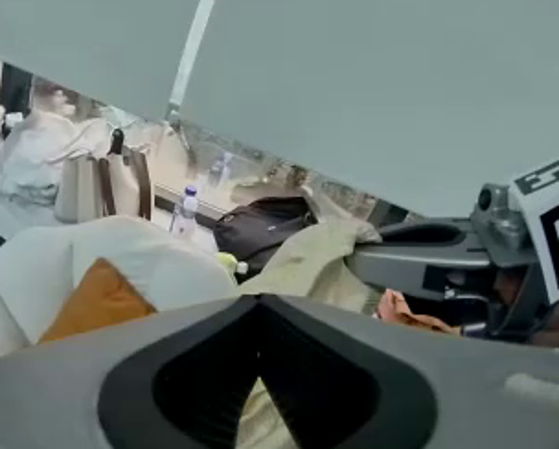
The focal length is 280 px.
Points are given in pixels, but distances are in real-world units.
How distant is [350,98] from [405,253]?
2.249ft

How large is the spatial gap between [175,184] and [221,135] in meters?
0.438

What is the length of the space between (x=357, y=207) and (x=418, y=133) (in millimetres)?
444

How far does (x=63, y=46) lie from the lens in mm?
677

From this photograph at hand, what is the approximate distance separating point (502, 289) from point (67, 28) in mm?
1223

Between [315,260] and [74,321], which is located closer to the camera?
[315,260]

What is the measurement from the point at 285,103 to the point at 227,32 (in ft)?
0.914

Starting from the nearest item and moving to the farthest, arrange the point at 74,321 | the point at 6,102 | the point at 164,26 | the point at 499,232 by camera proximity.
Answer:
the point at 499,232 < the point at 74,321 < the point at 164,26 < the point at 6,102

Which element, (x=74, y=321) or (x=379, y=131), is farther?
(x=379, y=131)

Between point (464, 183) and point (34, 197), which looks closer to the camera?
point (34, 197)

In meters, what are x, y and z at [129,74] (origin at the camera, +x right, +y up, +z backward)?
(-0.485, 0.463, -0.729)

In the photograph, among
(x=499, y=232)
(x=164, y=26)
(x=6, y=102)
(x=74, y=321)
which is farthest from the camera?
(x=6, y=102)

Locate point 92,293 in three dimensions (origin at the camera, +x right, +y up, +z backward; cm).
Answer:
(-42.6, -17.9, -58.3)

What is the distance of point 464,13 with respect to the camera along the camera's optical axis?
597 mm

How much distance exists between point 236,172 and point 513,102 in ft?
3.944

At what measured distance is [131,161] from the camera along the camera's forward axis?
83.7cm

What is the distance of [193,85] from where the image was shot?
2.446ft

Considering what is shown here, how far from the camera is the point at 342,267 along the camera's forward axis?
0.223 metres

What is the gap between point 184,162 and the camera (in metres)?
1.256

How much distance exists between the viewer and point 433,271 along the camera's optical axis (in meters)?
0.179

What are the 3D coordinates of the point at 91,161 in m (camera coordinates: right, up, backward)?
(-0.545, 0.162, -0.689)

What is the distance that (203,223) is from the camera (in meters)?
1.079

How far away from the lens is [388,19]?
0.627m
